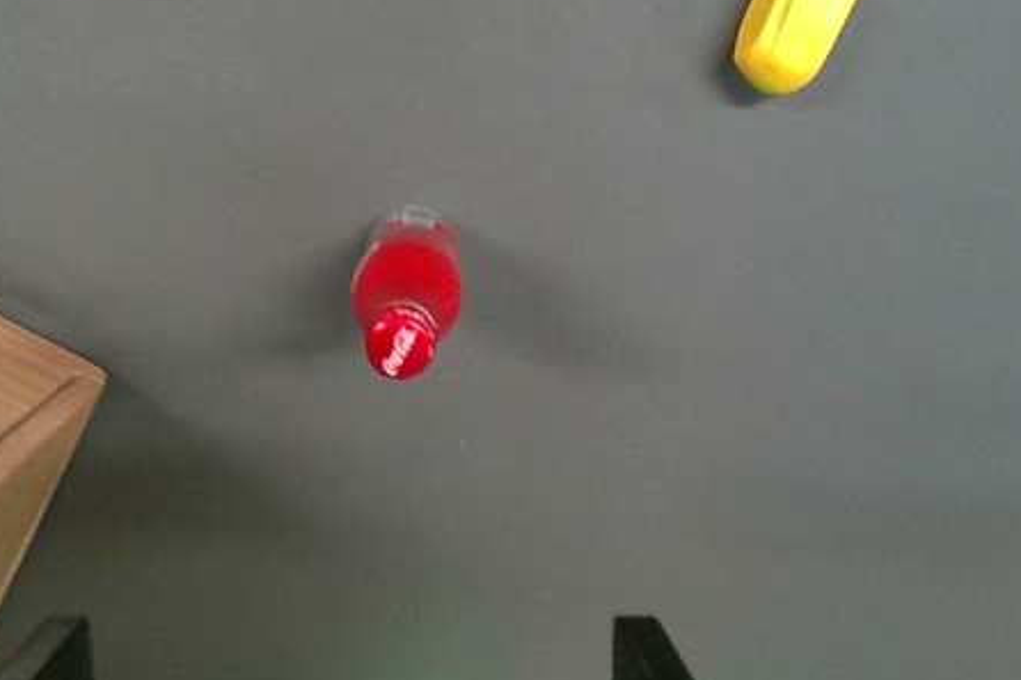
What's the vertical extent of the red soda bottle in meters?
Its top is 0.183 m up.

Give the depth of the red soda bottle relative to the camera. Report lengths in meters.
I'd say 0.374 m.

